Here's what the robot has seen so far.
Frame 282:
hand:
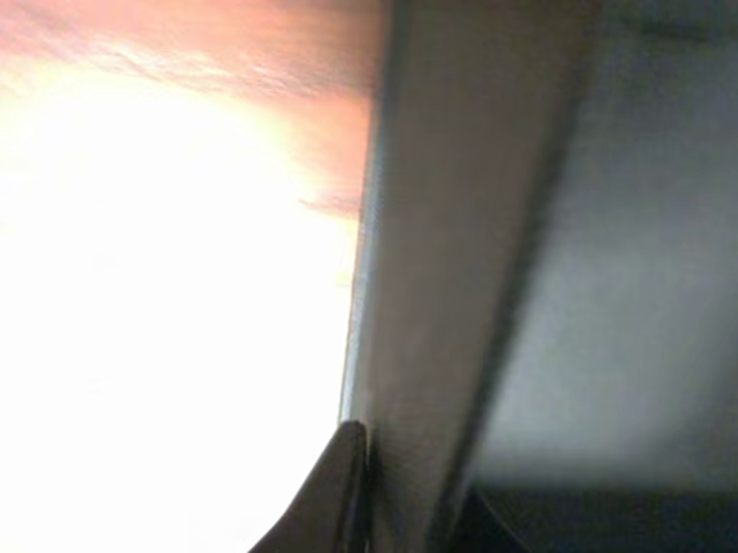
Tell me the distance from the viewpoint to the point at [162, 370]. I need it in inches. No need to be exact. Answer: Around 5 in.
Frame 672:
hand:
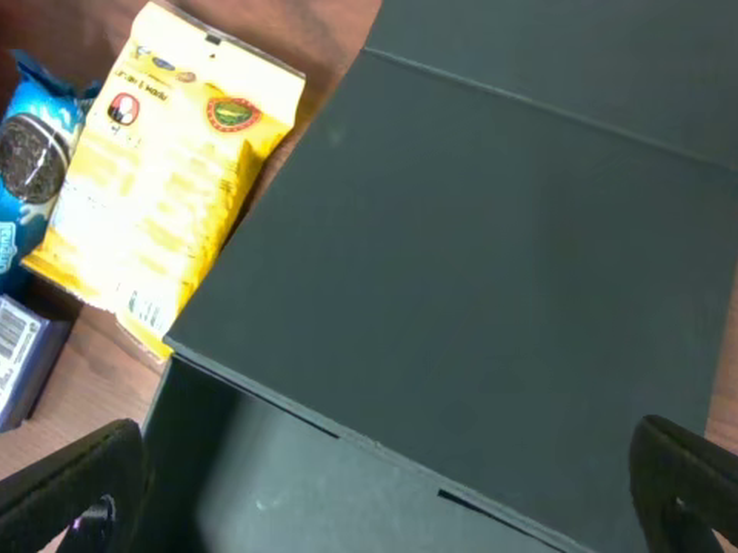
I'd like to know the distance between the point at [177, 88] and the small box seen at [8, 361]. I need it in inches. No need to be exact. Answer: 7 in
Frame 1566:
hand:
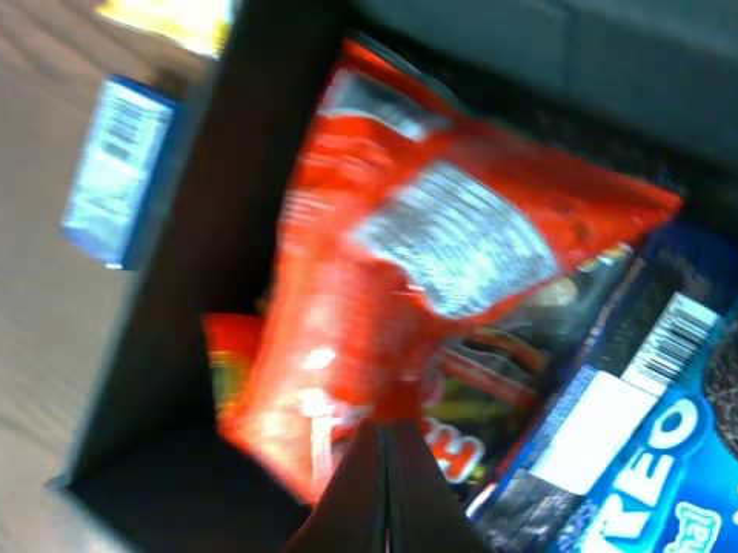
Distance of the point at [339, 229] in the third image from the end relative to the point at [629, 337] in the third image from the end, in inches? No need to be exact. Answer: The distance is about 3 in.
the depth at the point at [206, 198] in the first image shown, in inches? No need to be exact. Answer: The depth is 4 in.
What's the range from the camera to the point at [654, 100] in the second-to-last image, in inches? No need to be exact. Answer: Estimated at 9 in.
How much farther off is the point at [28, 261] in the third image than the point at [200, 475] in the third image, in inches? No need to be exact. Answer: 3 in behind.
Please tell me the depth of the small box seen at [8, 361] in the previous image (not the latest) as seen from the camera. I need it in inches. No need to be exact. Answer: Its depth is about 12 in.
